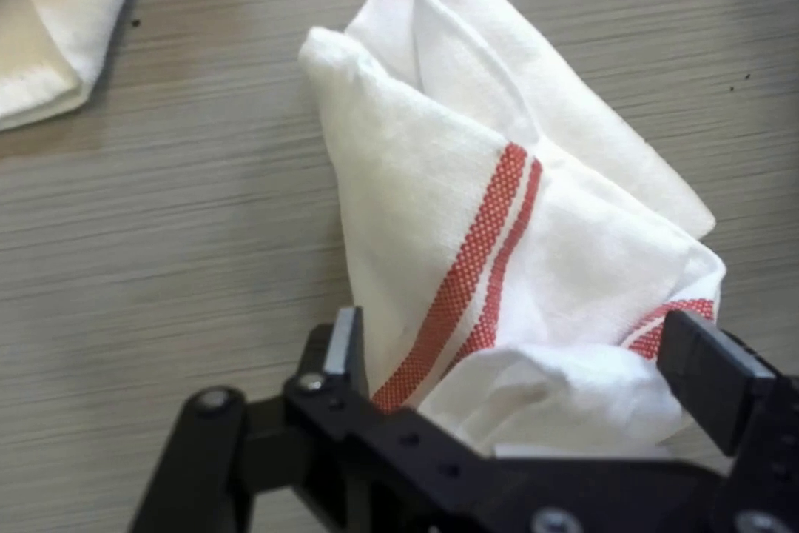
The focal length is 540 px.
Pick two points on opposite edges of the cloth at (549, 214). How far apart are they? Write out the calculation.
Real span ≈ 12.1 cm
Edges: (347, 257), (686, 185)
Span in pixels = √((686 - 347)² + (257 - 185)²) = 347 px
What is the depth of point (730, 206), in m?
0.206
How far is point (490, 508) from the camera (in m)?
0.075
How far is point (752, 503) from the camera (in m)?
0.077
